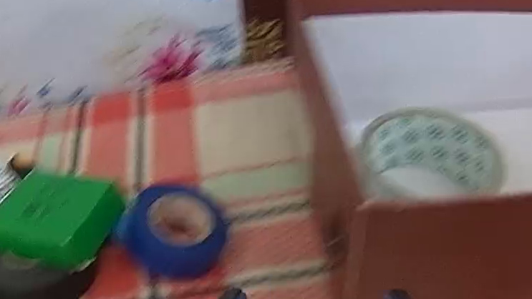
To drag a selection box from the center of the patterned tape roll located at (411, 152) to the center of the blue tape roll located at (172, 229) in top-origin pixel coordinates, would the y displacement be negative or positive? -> positive
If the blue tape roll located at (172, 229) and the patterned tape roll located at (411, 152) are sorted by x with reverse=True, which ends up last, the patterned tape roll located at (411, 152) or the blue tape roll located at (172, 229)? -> the blue tape roll
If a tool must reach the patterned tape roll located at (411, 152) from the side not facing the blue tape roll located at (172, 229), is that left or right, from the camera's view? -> right
